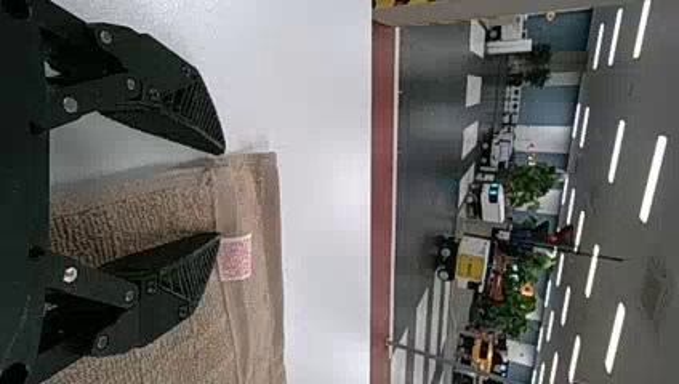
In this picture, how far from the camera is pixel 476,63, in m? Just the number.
6.65
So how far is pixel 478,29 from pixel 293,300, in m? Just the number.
7.43
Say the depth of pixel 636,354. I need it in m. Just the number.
4.75
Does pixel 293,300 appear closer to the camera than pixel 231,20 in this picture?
No
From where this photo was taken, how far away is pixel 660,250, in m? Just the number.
4.43
